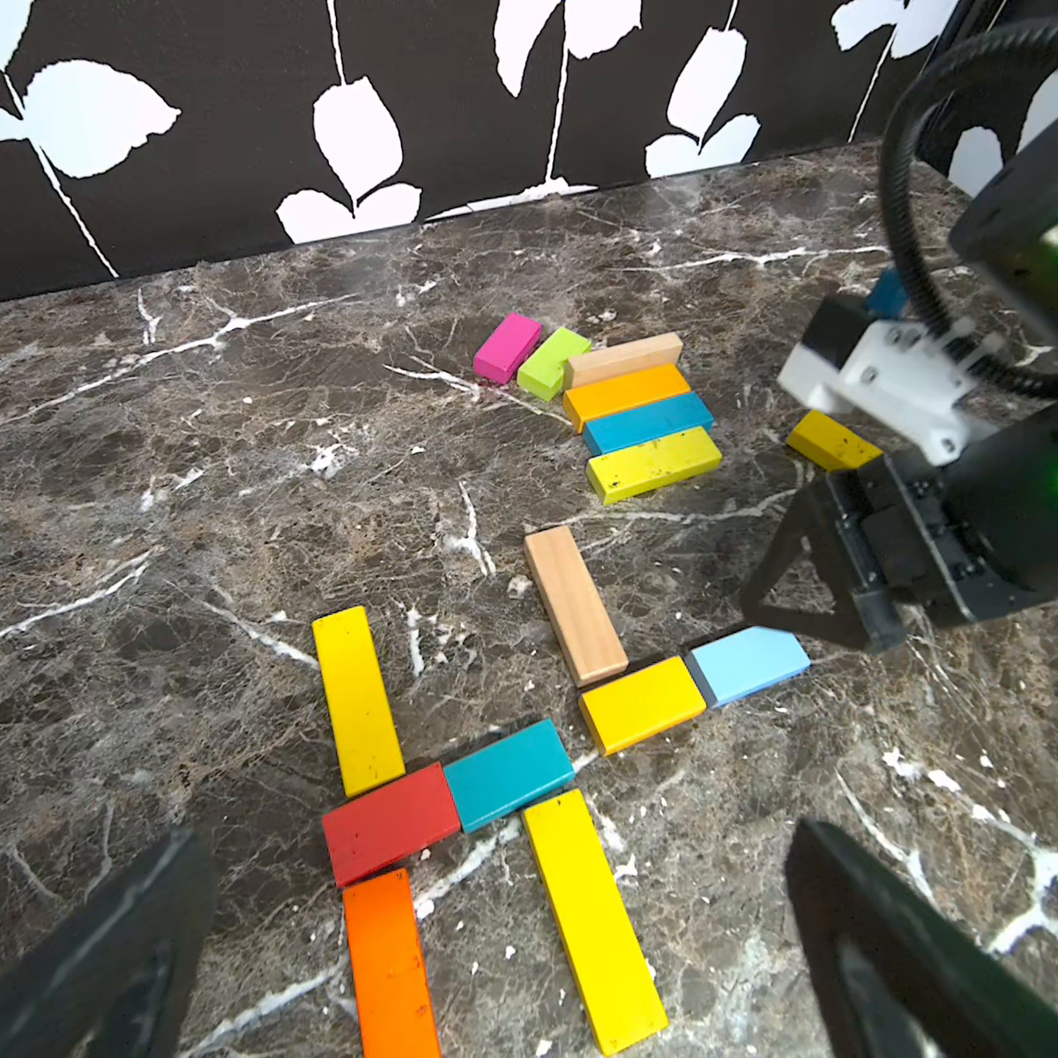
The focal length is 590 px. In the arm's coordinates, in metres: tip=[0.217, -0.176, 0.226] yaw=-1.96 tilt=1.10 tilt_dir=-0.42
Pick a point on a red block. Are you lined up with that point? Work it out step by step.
Red block: at (391, 819)
Going straight down, the gripper lands at: (470, 932)
Gap right in the picture ≈ -0.038 m
Gap up in the picture ≈ 0.041 m
Picture right, in the arm's axes = (cos(yaw), sin(yaw)) = (cos(-1.96), sin(-1.96)) = (-0.379, -0.925)
Picture up, in the arm's axes = (-sin(yaw), cos(yaw)) = (0.925, -0.379)
Move = gap right × picture right + gap up × picture up = -0.038 × (-0.379, -0.925) + 0.041 × (0.925, -0.379) = (0.052, 0.020) m
Goal = tip + move = (0.217, -0.176) + (0.052, 0.020) = (0.269, -0.156) m
Length of the move = √(0.052² + 0.020²) = 0.056 m
Lined up (within 0.02 m)? 0.056 ≥ 0.02, so no
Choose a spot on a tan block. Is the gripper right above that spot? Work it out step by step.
Tan block: at (572, 599)
Going straight down, the gripper lands at: (470, 932)
Gap right in the picture ≈ 0.056 m
Gap up in the picture ≈ 0.150 m
Picture right, in the arm's axes = (cos(yaw), sin(yaw)) = (cos(-1.96), sin(-1.96)) = (-0.379, -0.925)
Picture up, in the arm's axes = (-sin(yaw), cos(yaw)) = (0.925, -0.379)
Move = gap right × picture right + gap up × picture up = 0.056 × (-0.379, -0.925) + 0.150 × (0.925, -0.379) = (0.118, -0.109) m
Goal = tip + move = (0.217, -0.176) + (0.118, -0.109) = (0.335, -0.285) m
Length of the move = √(0.118² + (-0.109)²) = 0.161 m
Lined up (within 0.02 m)? 0.161 ≥ 0.02, so no
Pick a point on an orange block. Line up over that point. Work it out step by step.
Orange block: at (391, 963)
Going straight down, the gripper lands at: (470, 932)
Gap right in the picture ≈ -0.034 m
Gap up in the picture ≈ -0.011 m
Picture right, in the arm's axes = (cos(yaw), sin(yaw)) = (cos(-1.96), sin(-1.96)) = (-0.379, -0.925)
Picture up, in the arm's axes = (-sin(yaw), cos(yaw)) = (0.925, -0.379)
Move = gap right × picture right + gap up × picture up = -0.034 × (-0.379, -0.925) + (-0.011) × (0.925, -0.379) = (0.003, 0.036) m
Goal = tip + move = (0.217, -0.176) + (0.003, 0.036) = (0.220, -0.140) m
Length of the move = √(0.003² + 0.036²) = 0.036 m
Lined up already (within 0.02 m)? 0.036 ≥ 0.02, so no
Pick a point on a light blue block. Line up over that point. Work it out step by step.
Light blue block: at (750, 664)
Going straight down, the gripper lands at: (470, 932)
Gap right in the picture ≈ 0.151 m
Gap up in the picture ≈ 0.113 m
Picture right, in the arm's axes = (cos(yaw), sin(yaw)) = (cos(-1.96), sin(-1.96)) = (-0.379, -0.925)
Picture up, in the arm's axes = (-sin(yaw), cos(yaw)) = (0.925, -0.379)
Move = gap right × picture right + gap up × picture up = 0.151 × (-0.379, -0.925) + 0.113 × (0.925, -0.379) = (0.047, -0.183) m
Goal = tip + move = (0.217, -0.176) + (0.047, -0.183) = (0.264, -0.359) m
Length of the move = √(0.047² + (-0.183)²) = 0.189 m
Lined up already (within 0.02 m)? 0.189 ≥ 0.02, so no
